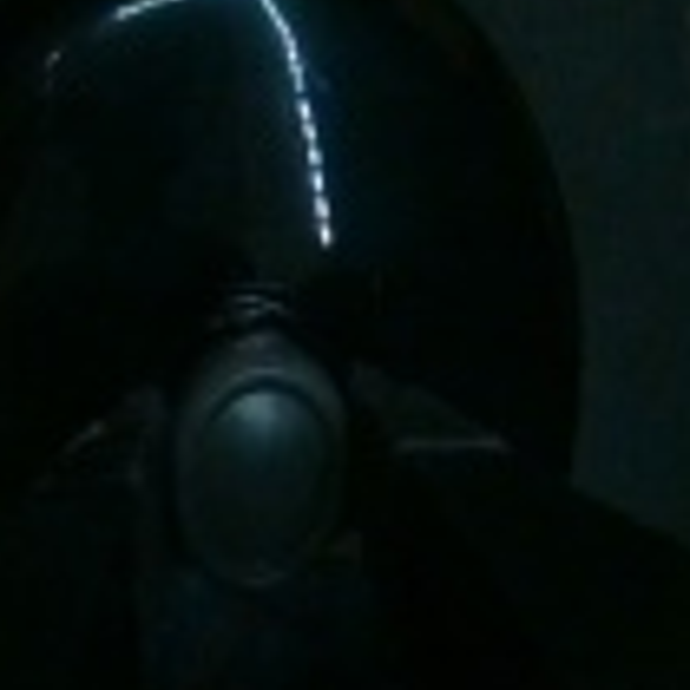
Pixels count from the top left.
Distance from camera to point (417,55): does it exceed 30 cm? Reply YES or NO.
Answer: NO
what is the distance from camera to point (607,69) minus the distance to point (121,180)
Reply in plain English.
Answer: 3.4 cm farther.
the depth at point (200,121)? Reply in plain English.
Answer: Depth: 14.2 cm.
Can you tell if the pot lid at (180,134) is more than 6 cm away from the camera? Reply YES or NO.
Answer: YES
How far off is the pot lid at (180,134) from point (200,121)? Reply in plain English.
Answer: About 0.3 cm apart.
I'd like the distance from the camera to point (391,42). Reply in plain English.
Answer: I'd estimate 14.9 cm.
